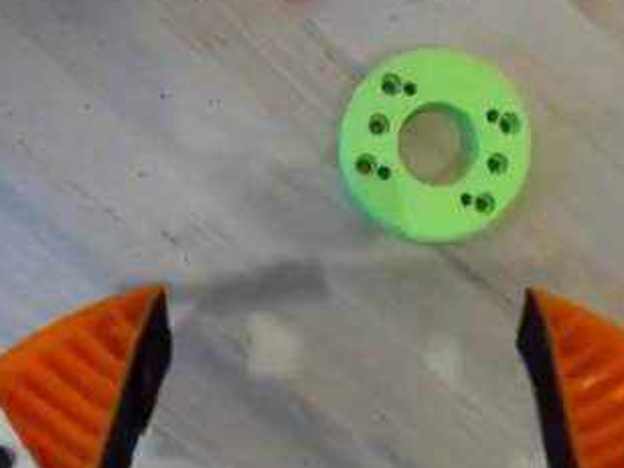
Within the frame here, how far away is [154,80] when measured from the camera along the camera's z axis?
1.153 ft

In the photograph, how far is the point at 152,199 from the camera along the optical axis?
350 mm

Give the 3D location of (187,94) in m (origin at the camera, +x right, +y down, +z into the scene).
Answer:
(-0.058, -0.066, 0.352)

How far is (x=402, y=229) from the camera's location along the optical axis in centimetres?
33.6

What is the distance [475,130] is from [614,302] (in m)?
0.112

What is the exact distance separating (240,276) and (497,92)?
0.146 metres

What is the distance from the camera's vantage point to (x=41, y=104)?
34.9 cm

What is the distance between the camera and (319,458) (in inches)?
13.78

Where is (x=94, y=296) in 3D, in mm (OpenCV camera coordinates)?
(-101, 29, 347)

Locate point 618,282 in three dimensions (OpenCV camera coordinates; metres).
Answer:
(0.150, 0.024, 0.360)

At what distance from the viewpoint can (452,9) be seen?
35.9 centimetres

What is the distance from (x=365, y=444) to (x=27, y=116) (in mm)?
221

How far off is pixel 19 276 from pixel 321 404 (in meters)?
0.153

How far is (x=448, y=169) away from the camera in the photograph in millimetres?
351

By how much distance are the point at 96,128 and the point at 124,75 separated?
0.028m

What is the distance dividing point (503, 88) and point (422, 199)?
63mm

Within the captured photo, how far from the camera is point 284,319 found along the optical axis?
35.1 cm

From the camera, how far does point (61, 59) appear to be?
1.147 feet
